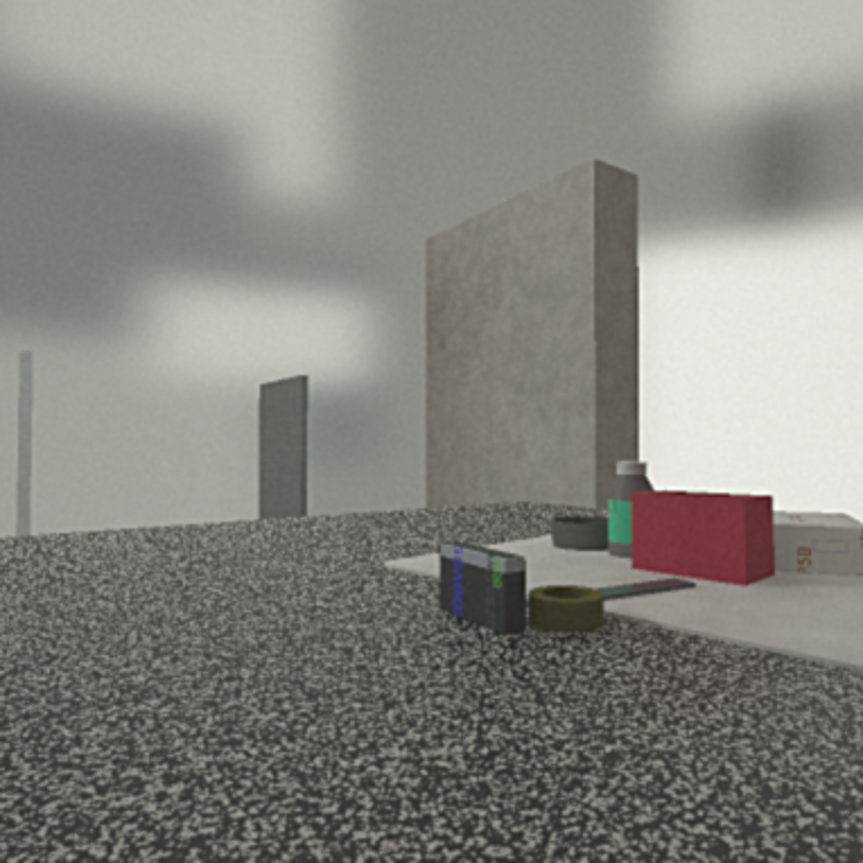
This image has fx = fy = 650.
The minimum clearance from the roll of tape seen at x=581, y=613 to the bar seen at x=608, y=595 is 2.7 cm.
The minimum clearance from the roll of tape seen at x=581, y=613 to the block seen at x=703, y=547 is 15.2 cm.
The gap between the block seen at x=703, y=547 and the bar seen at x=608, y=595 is 2.6 cm.
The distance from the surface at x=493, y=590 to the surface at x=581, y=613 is 5.6 cm.
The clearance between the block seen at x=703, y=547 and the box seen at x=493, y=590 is 19.8 cm.
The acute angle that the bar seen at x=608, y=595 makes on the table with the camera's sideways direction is 24°.
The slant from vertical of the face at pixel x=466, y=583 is 0°.
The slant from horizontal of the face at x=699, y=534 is 90°.
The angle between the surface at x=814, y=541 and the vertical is 0°.
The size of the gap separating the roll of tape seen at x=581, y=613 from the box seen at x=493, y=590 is 1.1 cm.
